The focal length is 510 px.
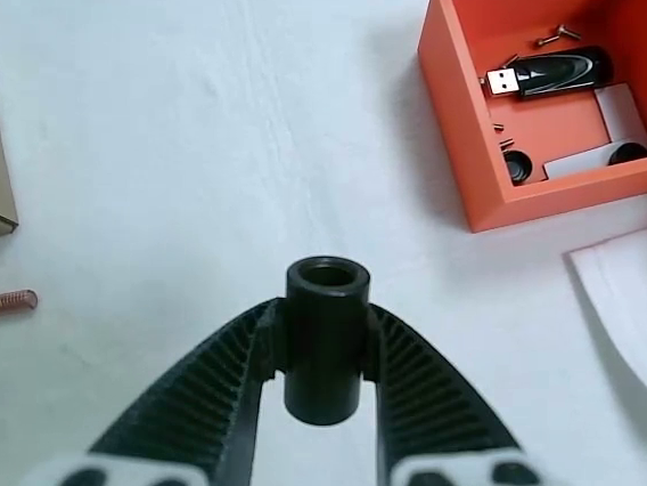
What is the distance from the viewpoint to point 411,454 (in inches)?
3.31

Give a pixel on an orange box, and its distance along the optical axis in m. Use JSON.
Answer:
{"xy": [467, 118], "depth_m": 0.212}

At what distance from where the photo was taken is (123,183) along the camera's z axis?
254 mm

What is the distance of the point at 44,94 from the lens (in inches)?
10.55

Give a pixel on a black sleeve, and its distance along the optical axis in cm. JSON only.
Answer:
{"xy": [327, 363], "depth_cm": 13.2}

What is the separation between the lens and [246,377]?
106 millimetres

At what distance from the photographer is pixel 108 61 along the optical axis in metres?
0.270

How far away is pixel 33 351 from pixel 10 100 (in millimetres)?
128

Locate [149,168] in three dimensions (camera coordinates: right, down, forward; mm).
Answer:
(-85, -37, 255)

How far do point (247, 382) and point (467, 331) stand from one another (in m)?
0.148

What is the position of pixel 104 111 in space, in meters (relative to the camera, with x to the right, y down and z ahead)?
(-0.110, -0.066, 0.264)

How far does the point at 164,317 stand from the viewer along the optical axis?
0.238 metres

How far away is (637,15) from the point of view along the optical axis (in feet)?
0.760

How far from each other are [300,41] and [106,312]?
0.537 ft

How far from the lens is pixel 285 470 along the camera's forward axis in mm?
220

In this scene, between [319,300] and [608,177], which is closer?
[319,300]

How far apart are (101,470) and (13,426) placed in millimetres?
192

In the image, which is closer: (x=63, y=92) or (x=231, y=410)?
(x=231, y=410)
